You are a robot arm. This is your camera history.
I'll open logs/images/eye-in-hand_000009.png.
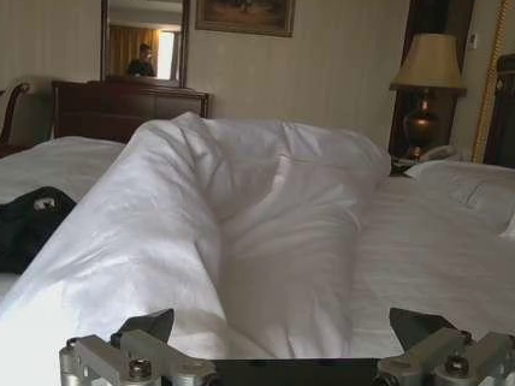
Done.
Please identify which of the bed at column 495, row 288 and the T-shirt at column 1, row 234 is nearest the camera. the T-shirt
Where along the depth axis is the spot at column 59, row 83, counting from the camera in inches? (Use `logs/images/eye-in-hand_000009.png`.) ~136.4 in
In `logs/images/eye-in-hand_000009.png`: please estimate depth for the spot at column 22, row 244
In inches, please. ~29.1 in
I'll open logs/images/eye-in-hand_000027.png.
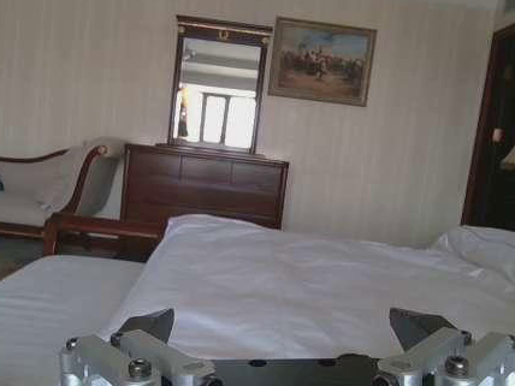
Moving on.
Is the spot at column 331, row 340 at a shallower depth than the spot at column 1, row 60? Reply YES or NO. YES
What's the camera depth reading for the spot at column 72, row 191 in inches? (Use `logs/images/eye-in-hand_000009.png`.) ~46.4 in
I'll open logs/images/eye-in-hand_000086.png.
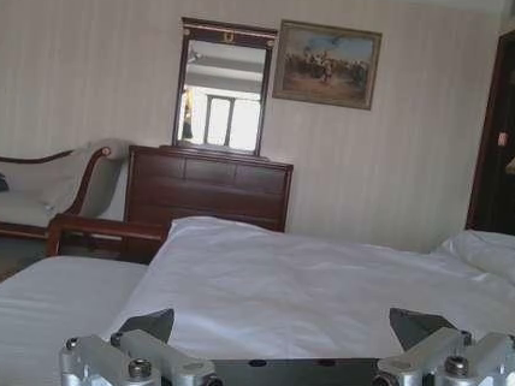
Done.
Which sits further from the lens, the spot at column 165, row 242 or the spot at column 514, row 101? the spot at column 514, row 101
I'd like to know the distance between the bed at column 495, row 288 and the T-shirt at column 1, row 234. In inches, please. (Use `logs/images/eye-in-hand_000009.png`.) ~34.3 in
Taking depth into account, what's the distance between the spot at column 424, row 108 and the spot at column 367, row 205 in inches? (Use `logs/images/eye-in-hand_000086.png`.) ~35.4 in
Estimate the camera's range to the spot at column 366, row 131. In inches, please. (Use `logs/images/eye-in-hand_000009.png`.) ~160.6 in
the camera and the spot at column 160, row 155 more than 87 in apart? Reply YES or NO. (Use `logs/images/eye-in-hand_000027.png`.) YES
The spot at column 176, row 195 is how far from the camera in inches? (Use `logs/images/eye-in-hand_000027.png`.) ~130.2 in
